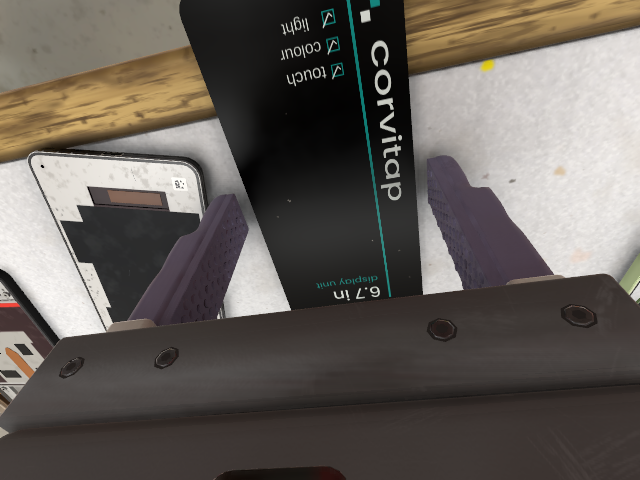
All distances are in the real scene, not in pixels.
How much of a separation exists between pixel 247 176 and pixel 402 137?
0.065m

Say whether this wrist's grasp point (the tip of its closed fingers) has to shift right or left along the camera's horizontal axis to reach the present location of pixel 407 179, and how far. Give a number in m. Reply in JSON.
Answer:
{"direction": "right", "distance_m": 0.032}

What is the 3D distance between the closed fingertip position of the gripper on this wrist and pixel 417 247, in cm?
5.0

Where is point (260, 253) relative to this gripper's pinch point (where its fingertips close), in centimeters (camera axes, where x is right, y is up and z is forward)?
(-3.5, -2.6, 2.5)

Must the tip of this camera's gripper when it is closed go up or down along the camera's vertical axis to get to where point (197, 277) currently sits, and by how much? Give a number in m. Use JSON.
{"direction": "down", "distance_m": 0.031}

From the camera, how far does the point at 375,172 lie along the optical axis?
145 mm

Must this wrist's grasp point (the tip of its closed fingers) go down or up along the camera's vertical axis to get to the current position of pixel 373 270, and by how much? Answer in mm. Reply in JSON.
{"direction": "down", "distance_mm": 34}

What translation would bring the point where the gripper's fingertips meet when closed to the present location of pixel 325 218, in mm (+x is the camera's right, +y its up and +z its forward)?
(-2, -9, 8)

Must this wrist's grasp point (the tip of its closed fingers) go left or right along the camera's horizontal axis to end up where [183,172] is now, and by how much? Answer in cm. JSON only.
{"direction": "left", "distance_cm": 6.1}

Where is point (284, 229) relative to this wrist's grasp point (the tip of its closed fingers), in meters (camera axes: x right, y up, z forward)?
(-0.021, -0.014, 0.012)

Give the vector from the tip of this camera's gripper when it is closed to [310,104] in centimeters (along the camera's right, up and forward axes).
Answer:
(-0.8, 3.2, -2.1)

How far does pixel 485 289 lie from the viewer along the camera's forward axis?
6.3cm

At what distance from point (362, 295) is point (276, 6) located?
133 mm

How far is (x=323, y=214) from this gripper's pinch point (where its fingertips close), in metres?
0.010

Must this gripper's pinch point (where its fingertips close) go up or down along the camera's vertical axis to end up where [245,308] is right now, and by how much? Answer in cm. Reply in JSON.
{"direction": "down", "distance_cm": 5.8}

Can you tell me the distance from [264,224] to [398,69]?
85mm

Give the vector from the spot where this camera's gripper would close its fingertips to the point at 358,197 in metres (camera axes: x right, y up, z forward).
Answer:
(0.012, 0.000, 0.001)

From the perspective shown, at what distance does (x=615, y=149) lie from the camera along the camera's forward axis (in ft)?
0.452

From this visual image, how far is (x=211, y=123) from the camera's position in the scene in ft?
0.460

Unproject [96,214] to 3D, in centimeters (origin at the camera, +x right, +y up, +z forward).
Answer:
(-10.1, 1.2, 15.9)
